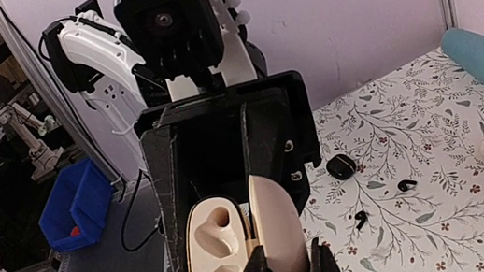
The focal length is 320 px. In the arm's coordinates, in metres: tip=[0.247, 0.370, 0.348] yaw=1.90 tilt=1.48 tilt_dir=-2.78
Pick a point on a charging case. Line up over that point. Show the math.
Charging case: pixel (221, 236)
Going straight down, the gripper lands at: (292, 258)
Error right in the picture ≈ -0.025 m
Error up in the picture ≈ 0.011 m
Picture right, in the arm's axes = (cos(yaw), sin(yaw)) = (cos(1.90), sin(1.90)) = (-0.323, 0.946)
Picture up, in the arm's axes = (-sin(yaw), cos(yaw)) = (-0.946, -0.323)
Move = error right × picture right + error up × picture up = -0.025 × (-0.323, 0.946) + 0.011 × (-0.946, -0.323) = (-0.002, -0.027) m
New position = tip + move = (0.247, 0.370) + (-0.002, -0.027) = (0.245, 0.343) m
Length of the move = √((-0.002)² + (-0.027)²) = 0.027 m
Lined up before the move (within 0.02 m)? 0.027 ≥ 0.02, so no
